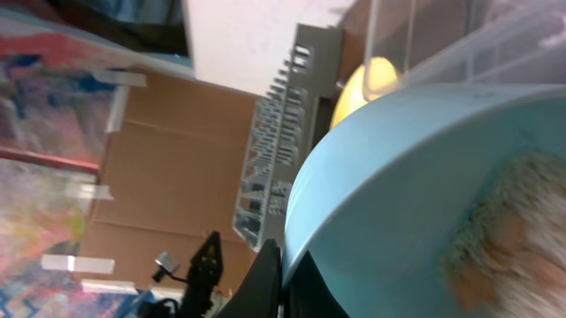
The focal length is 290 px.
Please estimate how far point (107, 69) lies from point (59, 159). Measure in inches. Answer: 14.9 inches.
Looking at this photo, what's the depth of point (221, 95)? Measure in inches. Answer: 45.7 inches.
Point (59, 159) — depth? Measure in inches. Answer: 40.9 inches.
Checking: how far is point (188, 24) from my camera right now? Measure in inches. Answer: 31.9 inches.
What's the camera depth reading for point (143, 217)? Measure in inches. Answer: 42.3 inches.
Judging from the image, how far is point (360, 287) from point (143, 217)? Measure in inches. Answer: 43.5 inches.
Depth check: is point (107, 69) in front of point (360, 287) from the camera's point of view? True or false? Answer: False.
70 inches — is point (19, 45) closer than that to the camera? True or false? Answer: True.
